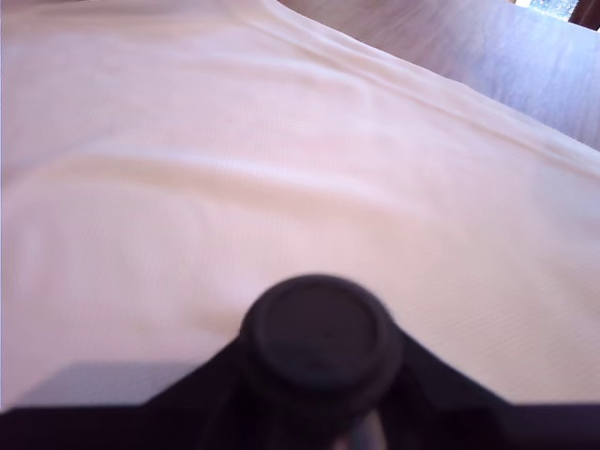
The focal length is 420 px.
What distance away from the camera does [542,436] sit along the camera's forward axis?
52 millimetres

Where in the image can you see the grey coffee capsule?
[322,335]

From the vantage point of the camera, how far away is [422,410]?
8.2cm

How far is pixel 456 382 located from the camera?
0.086m

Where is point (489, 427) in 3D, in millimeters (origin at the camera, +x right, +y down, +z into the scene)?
(25, 27, 57)

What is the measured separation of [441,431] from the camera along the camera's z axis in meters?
0.074

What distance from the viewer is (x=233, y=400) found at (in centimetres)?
8.8

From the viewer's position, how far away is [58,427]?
56 mm

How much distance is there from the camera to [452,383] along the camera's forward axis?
85mm

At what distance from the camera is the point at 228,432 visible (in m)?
0.086
